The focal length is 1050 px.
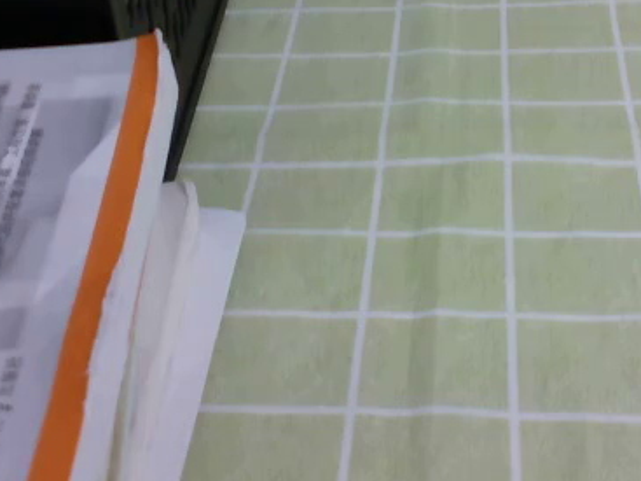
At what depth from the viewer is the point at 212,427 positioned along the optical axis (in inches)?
12.01

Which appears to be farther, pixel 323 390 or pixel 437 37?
pixel 437 37

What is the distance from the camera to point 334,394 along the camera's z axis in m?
0.31

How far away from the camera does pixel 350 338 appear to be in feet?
1.07

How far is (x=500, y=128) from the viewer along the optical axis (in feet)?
1.30

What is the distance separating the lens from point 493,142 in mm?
391

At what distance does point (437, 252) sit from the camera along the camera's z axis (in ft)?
1.15

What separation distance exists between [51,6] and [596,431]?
20.2 cm

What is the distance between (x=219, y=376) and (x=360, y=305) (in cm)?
5.1

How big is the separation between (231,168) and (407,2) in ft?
0.43

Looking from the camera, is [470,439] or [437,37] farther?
[437,37]

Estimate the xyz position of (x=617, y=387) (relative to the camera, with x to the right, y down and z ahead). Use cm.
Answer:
(8.6, 4.3, 30.6)

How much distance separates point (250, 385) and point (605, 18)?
237 mm

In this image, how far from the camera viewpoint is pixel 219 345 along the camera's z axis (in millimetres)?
328

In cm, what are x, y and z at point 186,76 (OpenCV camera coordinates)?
(-5.2, -6.3, 40.8)

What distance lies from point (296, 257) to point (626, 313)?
0.11 meters

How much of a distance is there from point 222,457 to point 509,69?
0.21m

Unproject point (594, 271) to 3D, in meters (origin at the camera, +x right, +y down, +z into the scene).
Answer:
(0.089, 0.010, 0.339)

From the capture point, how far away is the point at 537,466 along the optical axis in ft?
0.95

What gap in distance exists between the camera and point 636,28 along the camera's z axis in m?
0.44
